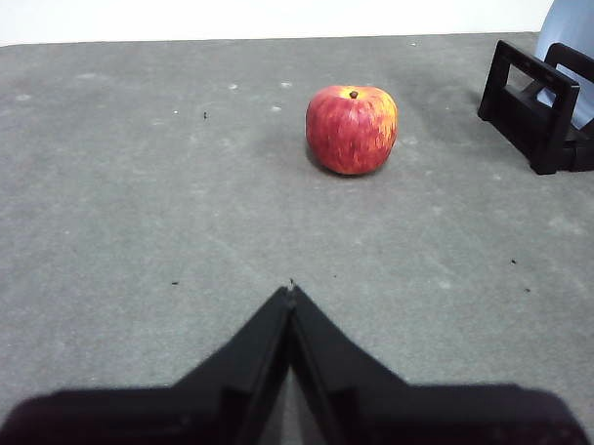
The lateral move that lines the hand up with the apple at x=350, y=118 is five centimetres to the right.
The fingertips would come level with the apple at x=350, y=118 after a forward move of twenty-four centimetres.
